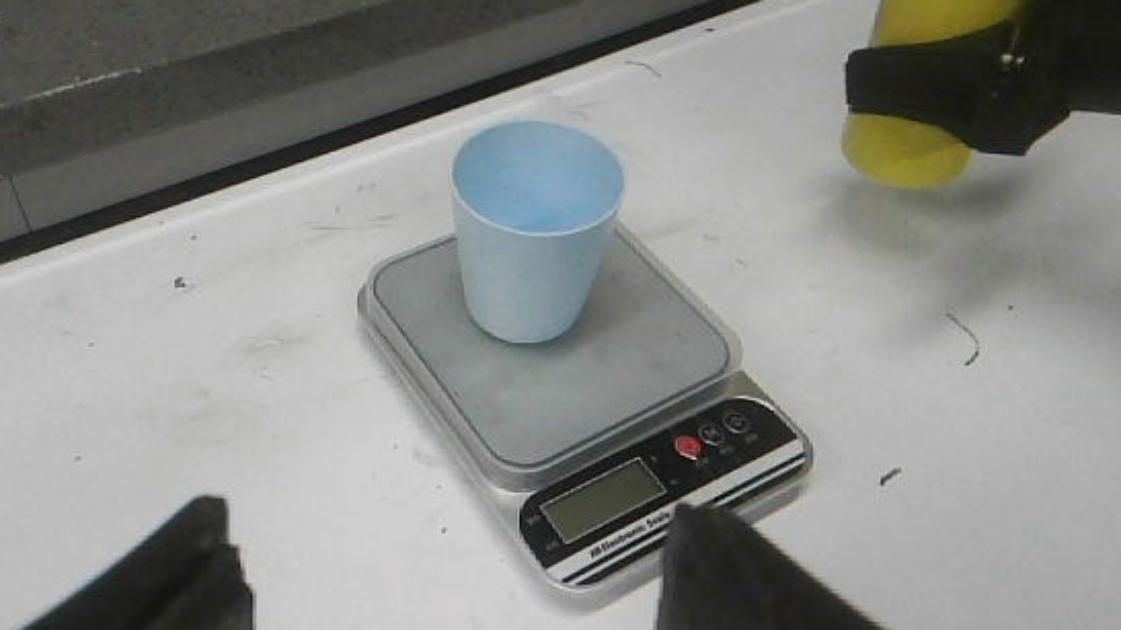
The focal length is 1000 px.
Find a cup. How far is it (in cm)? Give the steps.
Position in the image: (538, 185)
Edges: (537, 122), (537, 341)
Apparent span = 341 - 122 = 219 px
Actual span ≈ 9.9 cm
Distance from the camera = focal length · actual span / apparent span = 1000 · 9.9 / 219 = 45.2 cm
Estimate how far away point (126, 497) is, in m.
0.454
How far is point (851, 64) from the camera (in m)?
0.481
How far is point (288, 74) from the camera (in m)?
0.558
